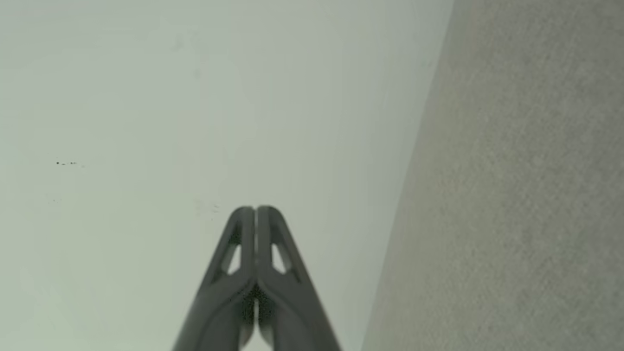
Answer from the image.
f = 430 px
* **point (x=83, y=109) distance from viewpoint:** 616 millimeters
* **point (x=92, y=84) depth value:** 597 millimeters
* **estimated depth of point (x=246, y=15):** 568 millimeters
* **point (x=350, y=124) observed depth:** 672 millimeters
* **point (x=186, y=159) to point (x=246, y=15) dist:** 249 millimeters
